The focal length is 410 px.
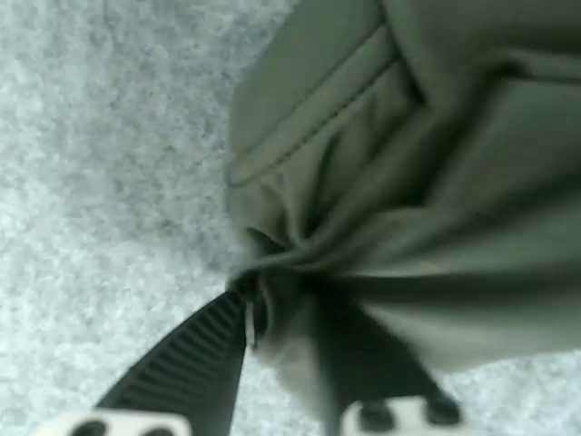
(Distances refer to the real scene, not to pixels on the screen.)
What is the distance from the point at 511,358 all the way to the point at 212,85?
0.115m

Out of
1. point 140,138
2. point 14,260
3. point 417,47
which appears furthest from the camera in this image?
point 14,260

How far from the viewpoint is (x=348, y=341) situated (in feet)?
0.321

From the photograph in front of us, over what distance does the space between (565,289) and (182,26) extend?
0.384ft

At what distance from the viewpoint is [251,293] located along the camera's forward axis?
121 mm

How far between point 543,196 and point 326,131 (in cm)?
5.5

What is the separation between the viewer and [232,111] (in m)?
0.107

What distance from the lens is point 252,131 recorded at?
4.09 inches

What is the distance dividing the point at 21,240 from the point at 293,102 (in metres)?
0.098

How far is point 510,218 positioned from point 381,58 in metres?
0.051

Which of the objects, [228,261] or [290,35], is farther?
[228,261]

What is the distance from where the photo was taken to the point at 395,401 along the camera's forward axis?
0.256 ft

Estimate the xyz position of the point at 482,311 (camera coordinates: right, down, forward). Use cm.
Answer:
(5.2, 2.5, 11.0)

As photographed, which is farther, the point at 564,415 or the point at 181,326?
the point at 564,415

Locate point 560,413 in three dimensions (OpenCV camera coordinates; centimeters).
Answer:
(8.9, 6.4, 13.3)

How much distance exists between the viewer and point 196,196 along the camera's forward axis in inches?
4.67

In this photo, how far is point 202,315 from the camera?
10.9 cm

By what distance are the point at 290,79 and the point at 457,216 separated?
0.054 metres

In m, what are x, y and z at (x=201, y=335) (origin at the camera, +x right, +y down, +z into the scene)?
(-0.022, 0.029, 0.102)

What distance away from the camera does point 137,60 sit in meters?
0.106

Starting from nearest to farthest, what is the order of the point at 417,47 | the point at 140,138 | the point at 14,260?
the point at 417,47, the point at 140,138, the point at 14,260

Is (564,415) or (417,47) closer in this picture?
(417,47)

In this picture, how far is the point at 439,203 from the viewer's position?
0.103 metres
